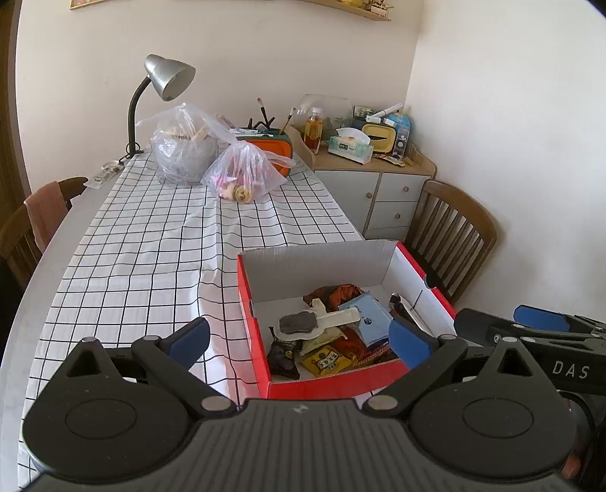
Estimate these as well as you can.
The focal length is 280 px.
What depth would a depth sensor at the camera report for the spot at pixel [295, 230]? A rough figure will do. 662 mm
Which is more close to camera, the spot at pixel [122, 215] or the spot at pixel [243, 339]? the spot at pixel [243, 339]
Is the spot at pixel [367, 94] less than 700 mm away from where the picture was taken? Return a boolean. false
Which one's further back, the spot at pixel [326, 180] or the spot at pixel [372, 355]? the spot at pixel [326, 180]
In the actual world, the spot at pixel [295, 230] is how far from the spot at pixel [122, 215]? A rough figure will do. 453 mm
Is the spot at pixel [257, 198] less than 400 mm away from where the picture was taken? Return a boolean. false
